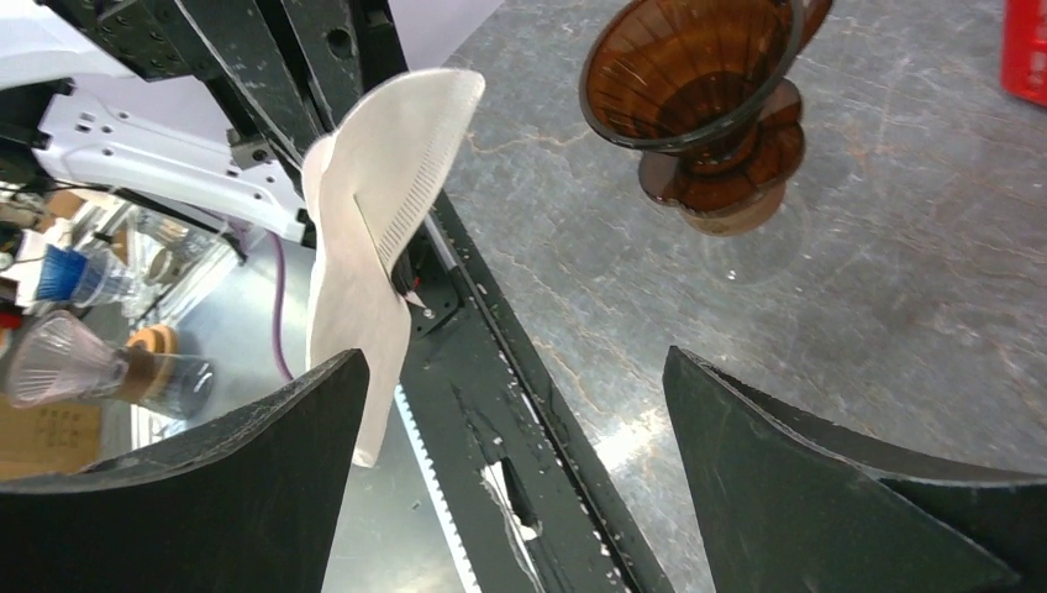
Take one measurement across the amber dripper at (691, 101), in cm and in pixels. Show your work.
Real span: about 12.0 cm
Opposite edges: (582, 81), (799, 122)
Apparent span = sqrt((799 - 582)^2 + (122 - 81)^2) = 221 px
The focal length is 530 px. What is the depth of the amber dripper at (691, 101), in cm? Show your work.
Depth = focal length * real span / apparent span = 530 * 12.0 / 221 = 28.8 cm
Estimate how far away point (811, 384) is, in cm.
36.2
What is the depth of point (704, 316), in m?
0.416
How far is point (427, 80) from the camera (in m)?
0.118
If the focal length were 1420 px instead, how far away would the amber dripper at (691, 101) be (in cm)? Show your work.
Depth = focal length * real span / apparent span = 1420 * 12.0 / 221 = 77.1 cm
